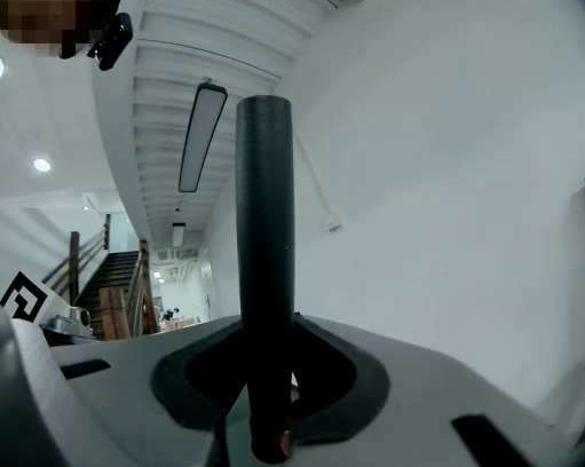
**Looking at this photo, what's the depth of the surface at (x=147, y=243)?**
260 centimeters

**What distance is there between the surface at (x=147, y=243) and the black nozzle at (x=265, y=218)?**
370 centimeters

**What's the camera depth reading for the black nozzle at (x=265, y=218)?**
8 centimeters

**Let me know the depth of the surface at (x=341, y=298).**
95 centimeters

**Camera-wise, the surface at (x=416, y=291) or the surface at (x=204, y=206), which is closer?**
the surface at (x=416, y=291)

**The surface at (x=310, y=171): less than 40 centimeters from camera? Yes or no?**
no

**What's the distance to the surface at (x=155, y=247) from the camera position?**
339 centimeters

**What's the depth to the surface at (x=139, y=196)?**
170 centimeters

